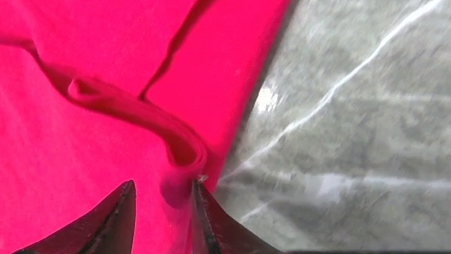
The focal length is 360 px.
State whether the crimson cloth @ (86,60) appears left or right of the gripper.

Left.

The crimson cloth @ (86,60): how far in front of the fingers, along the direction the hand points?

2.6 inches.

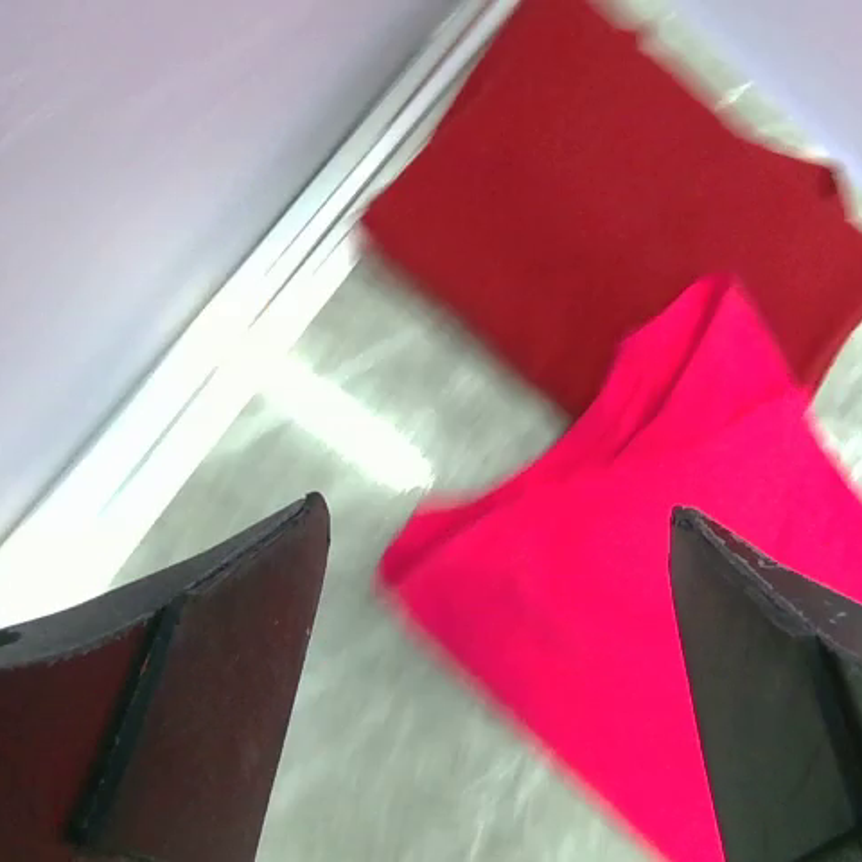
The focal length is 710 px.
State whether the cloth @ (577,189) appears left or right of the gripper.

Right.

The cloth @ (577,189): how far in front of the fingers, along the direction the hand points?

10.7 inches.

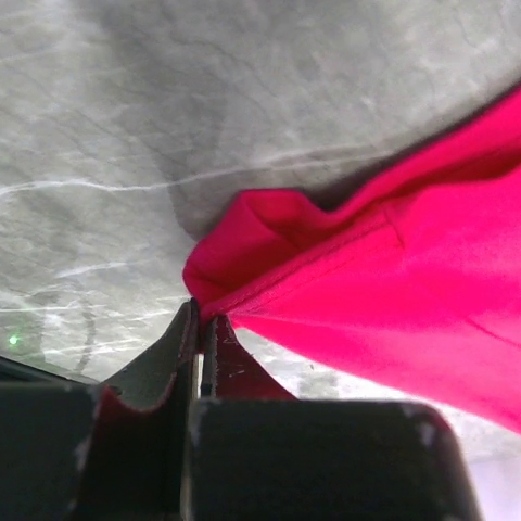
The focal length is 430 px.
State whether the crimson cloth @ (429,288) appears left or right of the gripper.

Right.

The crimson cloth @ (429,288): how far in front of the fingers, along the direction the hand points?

1.0 inches.

